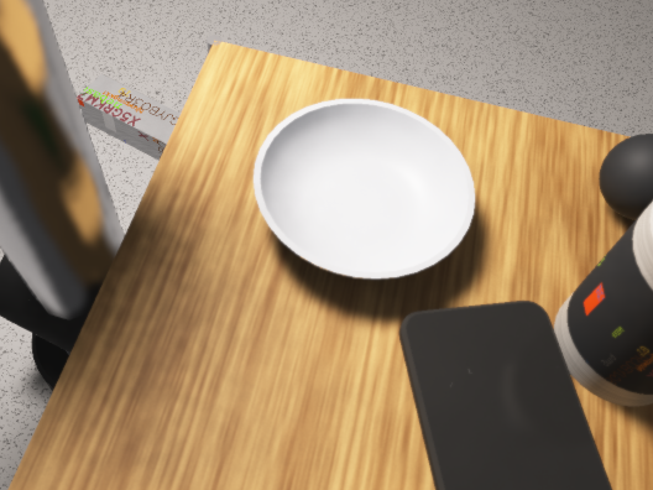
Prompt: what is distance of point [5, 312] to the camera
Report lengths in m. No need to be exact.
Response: 0.49 m

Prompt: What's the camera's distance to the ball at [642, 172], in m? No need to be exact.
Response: 0.32 m

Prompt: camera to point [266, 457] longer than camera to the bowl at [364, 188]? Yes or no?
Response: No

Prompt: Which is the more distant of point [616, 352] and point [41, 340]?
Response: Point [41, 340]

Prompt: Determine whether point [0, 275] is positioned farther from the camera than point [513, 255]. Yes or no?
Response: Yes

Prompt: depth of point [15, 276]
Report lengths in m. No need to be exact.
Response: 0.48 m

